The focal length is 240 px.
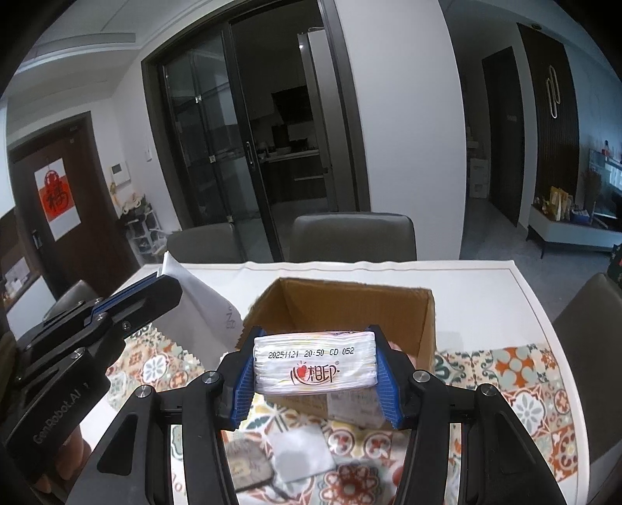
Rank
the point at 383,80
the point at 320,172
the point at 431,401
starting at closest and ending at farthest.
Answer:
the point at 431,401 < the point at 383,80 < the point at 320,172

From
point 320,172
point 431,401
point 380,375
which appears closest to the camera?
point 431,401

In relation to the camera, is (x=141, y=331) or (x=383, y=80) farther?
(x=383, y=80)

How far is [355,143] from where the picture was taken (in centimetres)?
116.7

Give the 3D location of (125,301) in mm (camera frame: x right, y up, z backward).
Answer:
(-87, -16, -85)

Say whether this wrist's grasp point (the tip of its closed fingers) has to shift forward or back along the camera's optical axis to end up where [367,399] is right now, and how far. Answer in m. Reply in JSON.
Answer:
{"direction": "forward", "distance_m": 0.083}

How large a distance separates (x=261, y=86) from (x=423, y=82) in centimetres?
286.1

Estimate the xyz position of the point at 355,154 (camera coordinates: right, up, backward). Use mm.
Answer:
(227, 623, -1201)

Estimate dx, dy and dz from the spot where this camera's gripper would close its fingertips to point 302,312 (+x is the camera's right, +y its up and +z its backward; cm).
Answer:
(-2.1, -3.6, -25.8)

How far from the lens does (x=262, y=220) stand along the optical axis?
67.07 inches

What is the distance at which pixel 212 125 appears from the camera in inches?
54.19

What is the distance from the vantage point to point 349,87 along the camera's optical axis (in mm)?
989

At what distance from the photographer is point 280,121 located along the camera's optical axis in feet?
10.18

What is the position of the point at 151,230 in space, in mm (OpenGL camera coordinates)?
(-1430, 323, -1738)

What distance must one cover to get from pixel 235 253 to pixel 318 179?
2716 millimetres

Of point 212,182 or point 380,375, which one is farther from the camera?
point 212,182

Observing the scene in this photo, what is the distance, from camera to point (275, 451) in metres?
0.26

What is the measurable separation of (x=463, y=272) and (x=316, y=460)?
520 mm

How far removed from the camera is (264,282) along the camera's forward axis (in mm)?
636

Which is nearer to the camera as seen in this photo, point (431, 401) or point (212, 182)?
point (431, 401)

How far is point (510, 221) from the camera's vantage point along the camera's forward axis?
210.4 centimetres

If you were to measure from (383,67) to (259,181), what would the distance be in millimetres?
1072

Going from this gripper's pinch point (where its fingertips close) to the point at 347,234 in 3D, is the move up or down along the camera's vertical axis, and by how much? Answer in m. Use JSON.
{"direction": "up", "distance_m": 0.130}

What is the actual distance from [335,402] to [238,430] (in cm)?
18.4

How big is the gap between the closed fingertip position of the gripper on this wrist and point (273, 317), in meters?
0.24

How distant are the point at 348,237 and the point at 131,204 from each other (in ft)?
6.73

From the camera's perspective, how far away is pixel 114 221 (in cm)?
156.5
